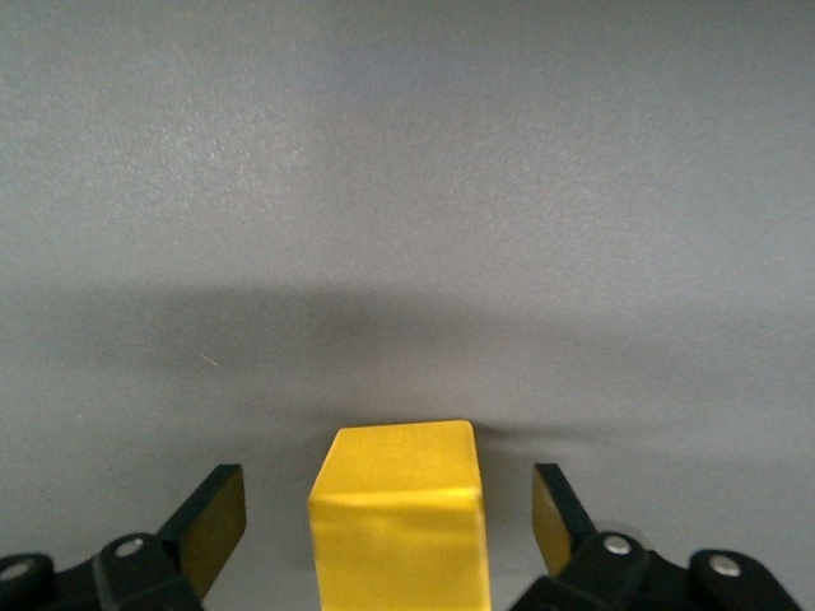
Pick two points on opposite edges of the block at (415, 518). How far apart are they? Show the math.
Physical span ≈ 4.6 cm
Opposite edges: (310, 526), (484, 514)
Span in pixels = √((484 - 310)² + (526 - 514)²) = 174 px
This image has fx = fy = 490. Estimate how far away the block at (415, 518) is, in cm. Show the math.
Distance = focal length · physical span / span in pixels = 490 · 4.6 / 174 = 13.0 cm
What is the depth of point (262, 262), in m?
0.175
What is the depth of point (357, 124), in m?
0.167
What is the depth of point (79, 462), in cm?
18.8
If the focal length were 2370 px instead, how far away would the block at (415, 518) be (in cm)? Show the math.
Distance = focal length · physical span / span in pixels = 2370 · 4.6 / 174 = 62.7 cm
